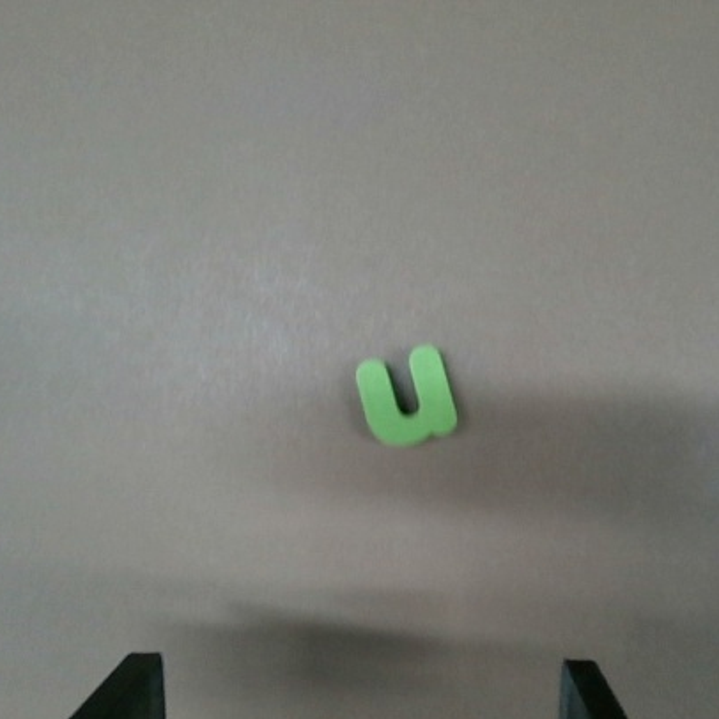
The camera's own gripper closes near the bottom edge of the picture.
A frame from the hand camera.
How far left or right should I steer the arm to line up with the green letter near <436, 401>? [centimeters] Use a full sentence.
The horizontal offset in the image from the tool tip to the green letter near <436, 401> is 2 cm to the right.
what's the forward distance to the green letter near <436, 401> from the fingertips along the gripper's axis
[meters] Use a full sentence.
The remaining forward travel before the fingers are even with the green letter near <436, 401> is 0.02 m.
